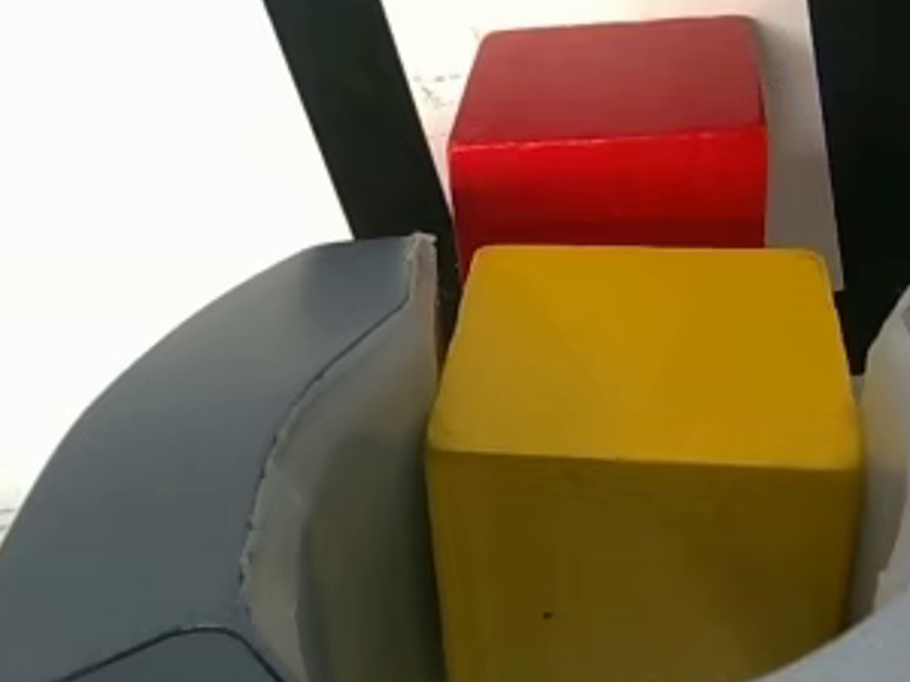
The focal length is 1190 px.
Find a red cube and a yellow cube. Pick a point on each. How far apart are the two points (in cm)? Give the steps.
Red cube: pixel (605, 140), depth ≈ 14.5 cm
Yellow cube: pixel (650, 477), depth ≈ 10.3 cm
Gap across the image ≈ 3.7 cm
Depth gap = 14.5 - 10.3 = 4.2 cm
Straight-line distance = √(gap across the image² + depth gap²) = √(3.7² + 4.2²) = 5.6 cm
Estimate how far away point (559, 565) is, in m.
0.109
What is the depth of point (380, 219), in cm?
20.3
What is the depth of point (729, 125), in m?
0.143
